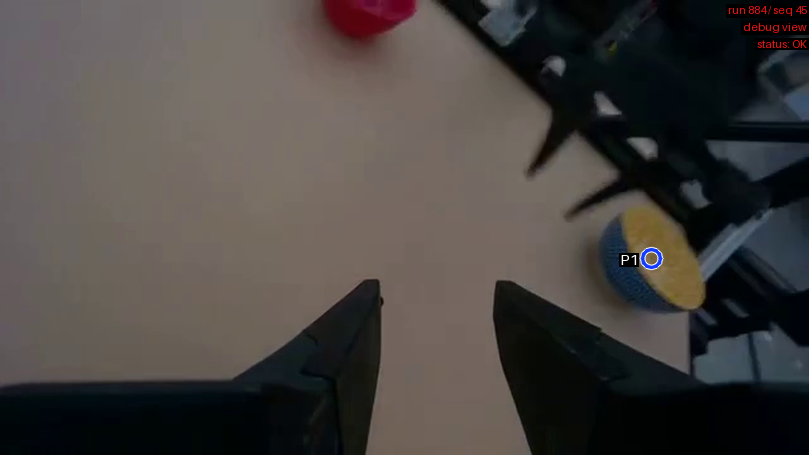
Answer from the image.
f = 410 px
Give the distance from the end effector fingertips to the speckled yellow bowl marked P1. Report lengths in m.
roughly 0.412 m

